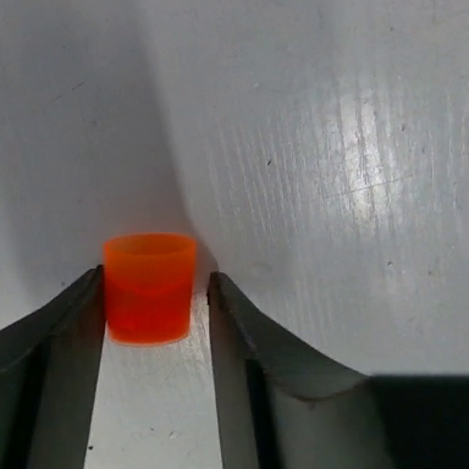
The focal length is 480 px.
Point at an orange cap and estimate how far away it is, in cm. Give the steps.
Pixel: (149, 268)
Endpoints: (150, 233), (150, 343)
Apparent size = 343 - 233 = 110 px
Actual size ≈ 3.3 cm
Distance from the camera = focal length · actual size / apparent size = 480 · 3.3 / 110 = 14.4 cm
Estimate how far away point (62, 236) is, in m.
0.15
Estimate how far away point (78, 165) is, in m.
0.14
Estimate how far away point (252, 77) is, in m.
0.13
